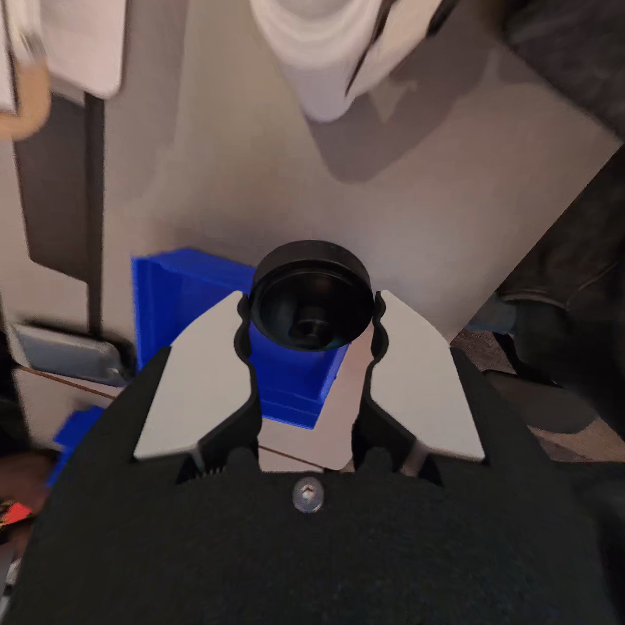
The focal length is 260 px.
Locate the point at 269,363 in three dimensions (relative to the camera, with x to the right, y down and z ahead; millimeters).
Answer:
(-81, 97, 494)

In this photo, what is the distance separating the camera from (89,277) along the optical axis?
0.439 metres

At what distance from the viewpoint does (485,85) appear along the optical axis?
0.283 metres

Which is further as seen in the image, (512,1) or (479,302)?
(479,302)

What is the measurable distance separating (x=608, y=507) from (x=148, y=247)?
67.2cm

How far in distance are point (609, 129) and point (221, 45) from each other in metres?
0.438

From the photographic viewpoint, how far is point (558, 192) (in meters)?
0.324

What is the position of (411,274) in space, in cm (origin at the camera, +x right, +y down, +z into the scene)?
(14.7, -5.7, 39.0)

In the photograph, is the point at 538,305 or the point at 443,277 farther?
the point at 538,305

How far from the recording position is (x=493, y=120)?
29.6cm

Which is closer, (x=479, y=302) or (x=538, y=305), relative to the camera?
(x=479, y=302)

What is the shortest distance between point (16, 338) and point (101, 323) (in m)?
0.194

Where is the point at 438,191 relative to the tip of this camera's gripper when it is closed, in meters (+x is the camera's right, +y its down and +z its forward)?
(0.162, -0.145, 0.192)

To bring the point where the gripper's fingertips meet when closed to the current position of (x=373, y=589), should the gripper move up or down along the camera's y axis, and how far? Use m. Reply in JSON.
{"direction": "down", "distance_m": 0.051}

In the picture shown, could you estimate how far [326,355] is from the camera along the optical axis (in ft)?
1.528

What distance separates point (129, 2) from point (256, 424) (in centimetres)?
44.7

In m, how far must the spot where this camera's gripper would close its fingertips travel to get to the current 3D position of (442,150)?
0.296

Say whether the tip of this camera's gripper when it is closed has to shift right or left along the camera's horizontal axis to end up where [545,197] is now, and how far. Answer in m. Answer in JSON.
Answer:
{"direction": "right", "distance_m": 0.293}

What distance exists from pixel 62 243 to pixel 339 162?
0.444 metres

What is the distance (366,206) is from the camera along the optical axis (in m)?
0.351

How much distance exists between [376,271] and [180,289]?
0.315 metres

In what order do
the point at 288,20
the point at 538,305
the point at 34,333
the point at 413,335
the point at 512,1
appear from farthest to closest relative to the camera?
the point at 34,333, the point at 538,305, the point at 512,1, the point at 288,20, the point at 413,335

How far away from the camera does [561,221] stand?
388 mm

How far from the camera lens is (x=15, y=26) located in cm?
18.7

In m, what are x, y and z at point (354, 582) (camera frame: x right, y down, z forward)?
(0.006, 0.041, 0.039)

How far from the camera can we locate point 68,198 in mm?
378

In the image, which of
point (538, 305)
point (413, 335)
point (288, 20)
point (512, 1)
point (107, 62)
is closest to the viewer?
point (413, 335)
